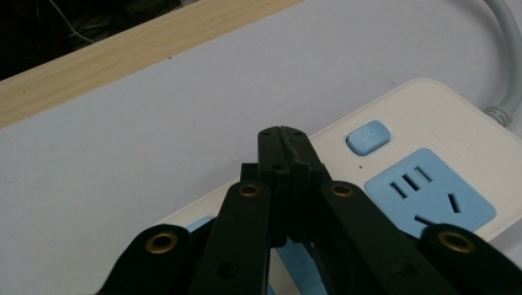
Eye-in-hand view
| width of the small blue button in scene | 12 millimeters |
